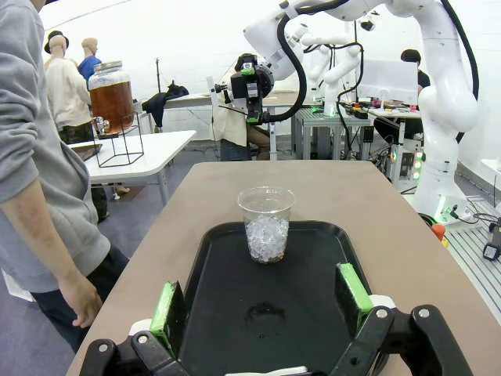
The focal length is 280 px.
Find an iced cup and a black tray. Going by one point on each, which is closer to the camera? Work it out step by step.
Iced cup: pixel (268, 246), depth: about 43.3 cm
Black tray: pixel (261, 317), depth: about 35.6 cm
Compare the depths: 35.6 < 43.3
Answer: black tray
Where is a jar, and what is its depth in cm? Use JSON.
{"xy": [110, 82], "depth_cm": 83.5}
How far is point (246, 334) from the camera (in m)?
0.33
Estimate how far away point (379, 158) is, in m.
2.63
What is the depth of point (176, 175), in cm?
316.3
